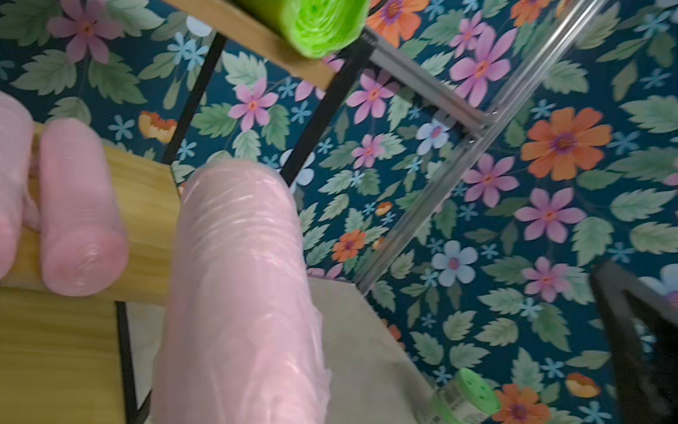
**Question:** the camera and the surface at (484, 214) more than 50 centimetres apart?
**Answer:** yes

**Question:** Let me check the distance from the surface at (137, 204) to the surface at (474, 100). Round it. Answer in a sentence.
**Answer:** Taking depth into account, the surface at (137, 204) and the surface at (474, 100) are 68 centimetres apart.

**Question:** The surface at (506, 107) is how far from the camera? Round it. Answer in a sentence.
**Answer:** The z-distance from the camera to the surface at (506, 107) is 83 centimetres.

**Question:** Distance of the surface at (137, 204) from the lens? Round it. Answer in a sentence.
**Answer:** The depth of the surface at (137, 204) is 31 centimetres.

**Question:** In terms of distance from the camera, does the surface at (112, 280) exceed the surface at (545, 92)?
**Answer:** no

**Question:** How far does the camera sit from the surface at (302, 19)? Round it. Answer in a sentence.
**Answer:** The surface at (302, 19) appears at a camera distance of 19 centimetres.

